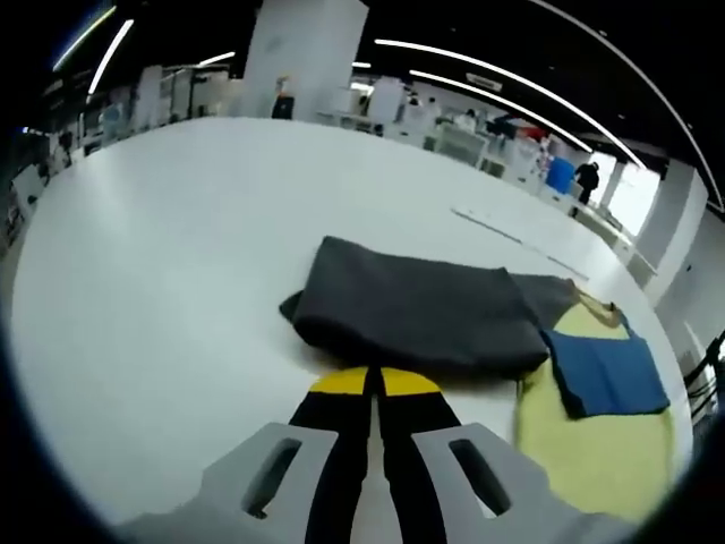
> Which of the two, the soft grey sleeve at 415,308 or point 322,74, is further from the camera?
Point 322,74 is more distant.
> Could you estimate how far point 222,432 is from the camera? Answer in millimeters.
It's roughly 78 millimeters from the lens.
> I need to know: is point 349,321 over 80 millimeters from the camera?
yes
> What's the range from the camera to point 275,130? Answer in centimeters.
That's 69.5 centimeters.
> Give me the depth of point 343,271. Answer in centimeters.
About 17.3 centimeters from the camera.
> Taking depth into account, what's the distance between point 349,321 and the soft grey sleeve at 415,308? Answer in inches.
They're about 2.0 inches apart.
